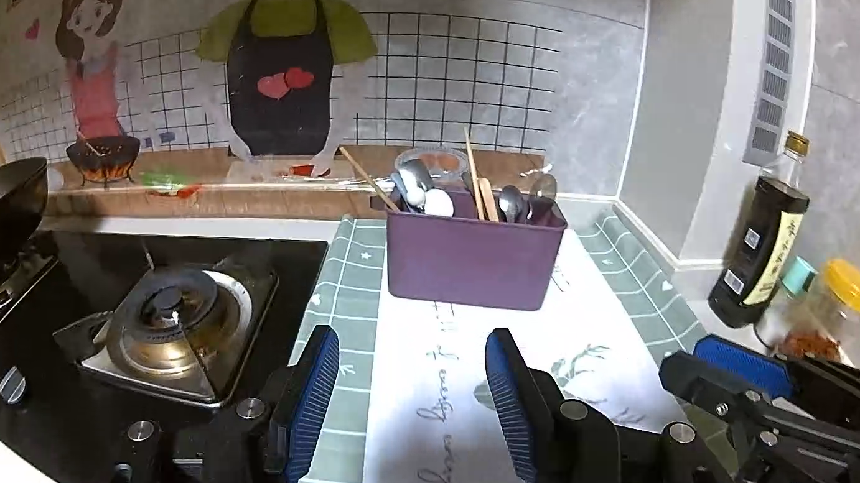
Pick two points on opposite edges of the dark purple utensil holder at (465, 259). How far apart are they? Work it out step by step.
Real span: about 18.0 cm
Opposite edges: (386, 239), (555, 258)
Apparent span = sqrt((555 - 386)^2 + (258 - 239)^2) = 170 px
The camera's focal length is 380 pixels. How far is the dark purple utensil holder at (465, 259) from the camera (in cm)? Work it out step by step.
Depth = focal length * real span / apparent span = 380 * 18.0 / 170 = 40.2 cm
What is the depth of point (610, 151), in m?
0.547
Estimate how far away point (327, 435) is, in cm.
27.3
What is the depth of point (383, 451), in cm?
26.4
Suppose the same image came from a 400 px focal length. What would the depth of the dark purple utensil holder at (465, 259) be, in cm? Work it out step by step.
Depth = focal length * real span / apparent span = 400 * 18.0 / 170 = 42.4 cm
